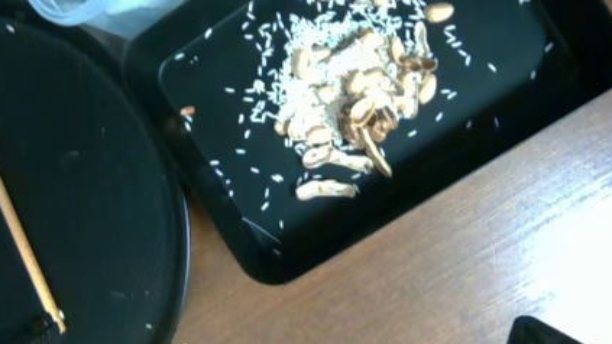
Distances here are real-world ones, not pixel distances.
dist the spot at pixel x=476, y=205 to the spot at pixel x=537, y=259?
approximately 2.1 inches
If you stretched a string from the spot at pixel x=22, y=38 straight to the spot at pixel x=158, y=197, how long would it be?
approximately 6.2 inches
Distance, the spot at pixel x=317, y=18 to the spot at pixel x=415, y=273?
approximately 7.5 inches
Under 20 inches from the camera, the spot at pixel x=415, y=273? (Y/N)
Y
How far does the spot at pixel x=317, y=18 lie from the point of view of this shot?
approximately 12.8 inches
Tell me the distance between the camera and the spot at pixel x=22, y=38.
approximately 13.2 inches
